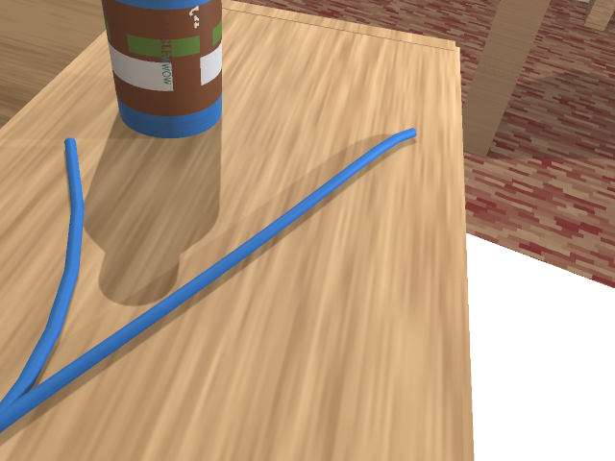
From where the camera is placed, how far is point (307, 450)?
0.195 meters

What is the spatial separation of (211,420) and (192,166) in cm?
14.7

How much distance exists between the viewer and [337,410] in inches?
8.14

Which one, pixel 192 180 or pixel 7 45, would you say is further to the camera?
pixel 7 45

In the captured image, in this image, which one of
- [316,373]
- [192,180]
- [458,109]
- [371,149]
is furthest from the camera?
[458,109]

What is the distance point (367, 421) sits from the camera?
20.5 centimetres

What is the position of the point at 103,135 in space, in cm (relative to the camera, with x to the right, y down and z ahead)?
(-11.6, -5.4, 31.1)

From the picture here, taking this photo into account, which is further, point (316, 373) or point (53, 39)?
point (53, 39)

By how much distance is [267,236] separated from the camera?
0.261 m

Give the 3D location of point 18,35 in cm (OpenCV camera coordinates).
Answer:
(-27.9, -18.9, 53.0)

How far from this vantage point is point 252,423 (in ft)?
0.655

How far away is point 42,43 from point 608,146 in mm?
1942

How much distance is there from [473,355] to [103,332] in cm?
36.2

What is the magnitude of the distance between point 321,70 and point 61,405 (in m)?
0.280

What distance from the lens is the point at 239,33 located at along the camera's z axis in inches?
16.46

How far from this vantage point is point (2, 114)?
2.009ft

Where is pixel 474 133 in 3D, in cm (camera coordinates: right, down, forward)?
(53.9, -31.2, 177.2)

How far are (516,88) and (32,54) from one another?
2009mm

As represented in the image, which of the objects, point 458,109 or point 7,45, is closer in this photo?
point 458,109

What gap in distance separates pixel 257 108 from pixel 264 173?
0.065m

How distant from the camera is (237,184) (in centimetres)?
29.3

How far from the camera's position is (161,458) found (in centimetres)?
18.7

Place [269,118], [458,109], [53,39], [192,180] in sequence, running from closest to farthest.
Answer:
1. [192,180]
2. [269,118]
3. [458,109]
4. [53,39]
